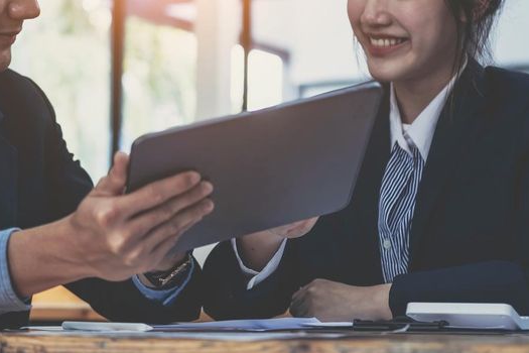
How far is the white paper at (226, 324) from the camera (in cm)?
123.5
